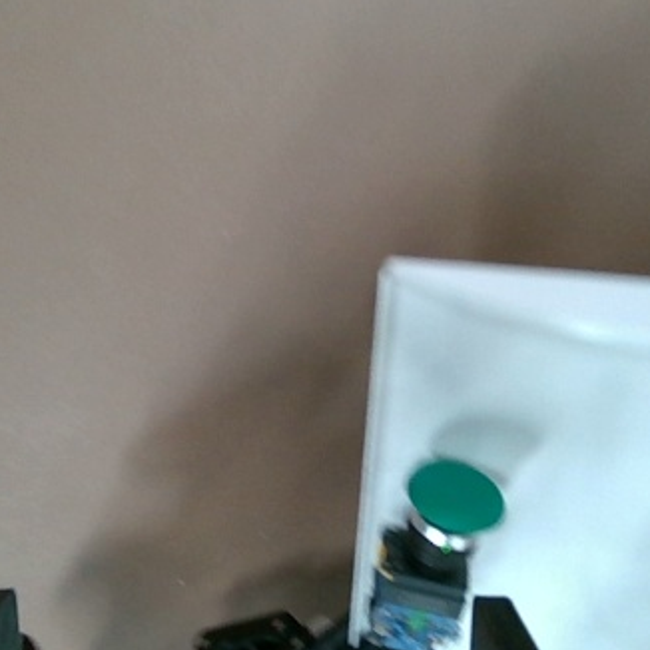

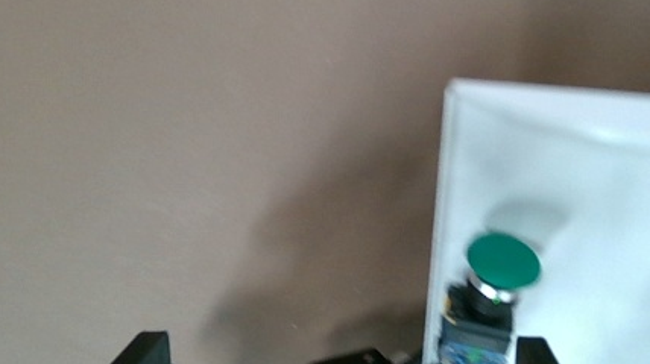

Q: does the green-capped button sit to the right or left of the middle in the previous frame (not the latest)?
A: right
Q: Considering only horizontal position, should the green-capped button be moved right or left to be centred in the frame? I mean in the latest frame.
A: left
